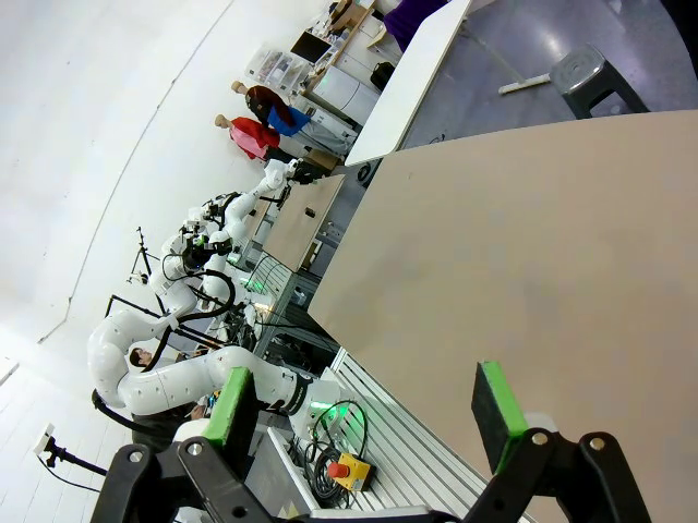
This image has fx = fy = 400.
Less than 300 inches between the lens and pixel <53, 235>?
yes
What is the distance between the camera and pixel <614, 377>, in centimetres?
38.0 centimetres
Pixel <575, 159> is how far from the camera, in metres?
0.570 metres
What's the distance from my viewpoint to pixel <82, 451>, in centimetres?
259.1 centimetres
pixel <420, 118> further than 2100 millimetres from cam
yes
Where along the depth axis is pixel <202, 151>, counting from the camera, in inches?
175.4 inches
